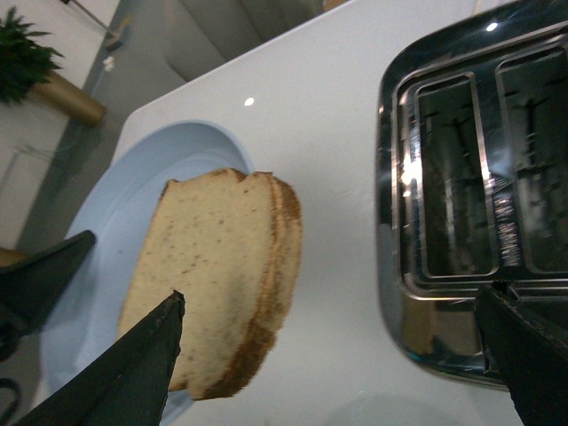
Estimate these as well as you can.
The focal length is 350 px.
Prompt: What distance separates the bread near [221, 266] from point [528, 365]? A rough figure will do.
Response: Just about 5 inches.

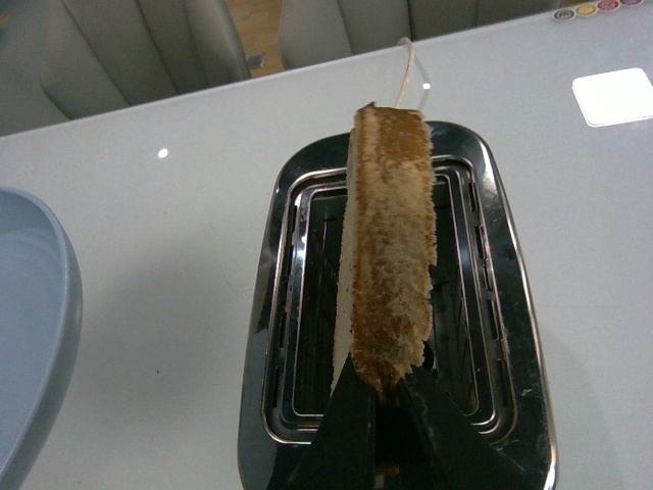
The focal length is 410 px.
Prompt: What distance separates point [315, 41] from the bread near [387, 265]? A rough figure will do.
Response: Just about 30 inches.

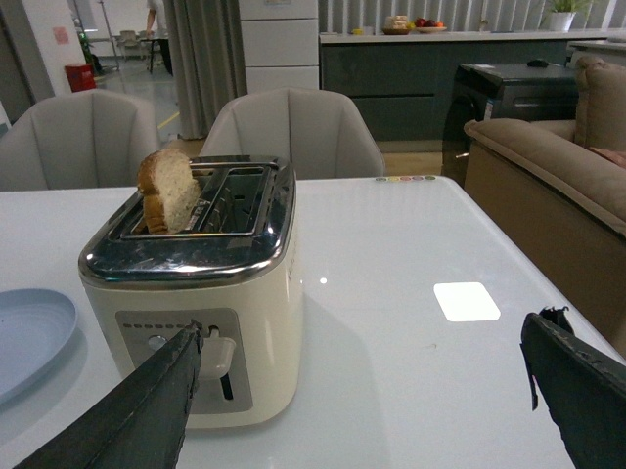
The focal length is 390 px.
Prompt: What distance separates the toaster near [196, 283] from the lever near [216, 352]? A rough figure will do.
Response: Just about 2 inches.

